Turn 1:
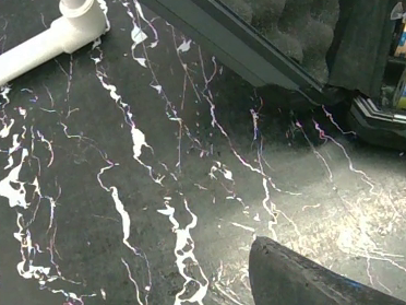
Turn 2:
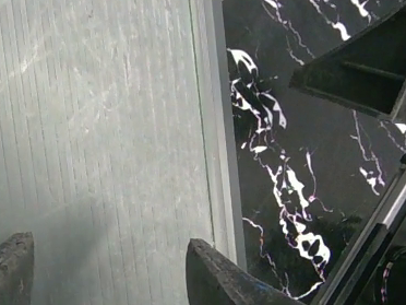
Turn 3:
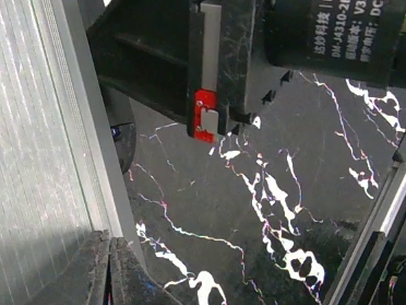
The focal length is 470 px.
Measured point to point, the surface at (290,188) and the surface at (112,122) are 6.2in apart.
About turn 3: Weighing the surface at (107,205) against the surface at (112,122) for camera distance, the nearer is the surface at (107,205).
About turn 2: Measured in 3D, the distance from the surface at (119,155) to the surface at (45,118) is 1.4in.
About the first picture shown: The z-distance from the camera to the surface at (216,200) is 15.2in.
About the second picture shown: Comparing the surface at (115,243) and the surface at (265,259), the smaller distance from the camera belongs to the surface at (115,243).
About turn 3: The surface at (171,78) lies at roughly 7.7in from the camera.
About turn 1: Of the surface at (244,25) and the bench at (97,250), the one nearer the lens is the surface at (244,25).
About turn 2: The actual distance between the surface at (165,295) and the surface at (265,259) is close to 7.5in.
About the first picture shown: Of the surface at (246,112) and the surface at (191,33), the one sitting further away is the surface at (246,112).
